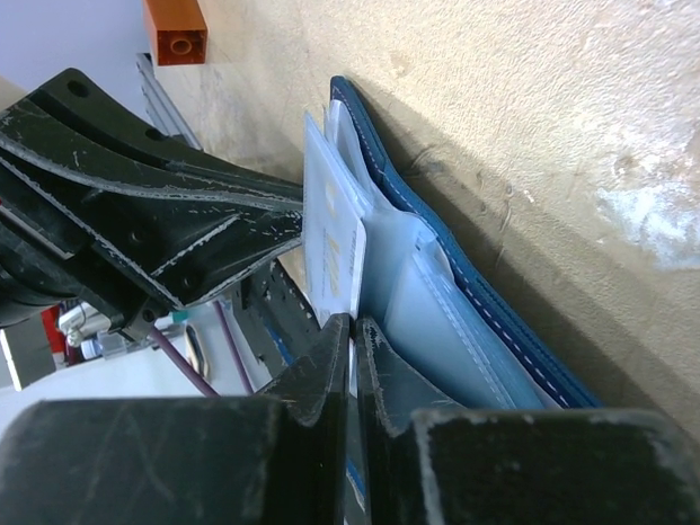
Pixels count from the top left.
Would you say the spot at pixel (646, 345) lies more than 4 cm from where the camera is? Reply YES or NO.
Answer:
YES
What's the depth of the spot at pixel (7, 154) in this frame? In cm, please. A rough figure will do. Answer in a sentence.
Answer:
The camera is separated from the spot at pixel (7, 154) by 16 cm.
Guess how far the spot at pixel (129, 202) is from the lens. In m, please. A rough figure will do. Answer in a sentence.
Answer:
The spot at pixel (129, 202) sits 0.18 m from the camera.
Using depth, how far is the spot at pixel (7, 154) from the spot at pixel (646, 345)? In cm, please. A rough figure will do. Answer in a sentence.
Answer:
The distance separating the spot at pixel (7, 154) and the spot at pixel (646, 345) is roughly 20 cm.
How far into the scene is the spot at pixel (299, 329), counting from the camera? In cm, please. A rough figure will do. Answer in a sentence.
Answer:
The depth of the spot at pixel (299, 329) is 27 cm.
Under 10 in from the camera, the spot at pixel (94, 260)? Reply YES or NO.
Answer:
YES
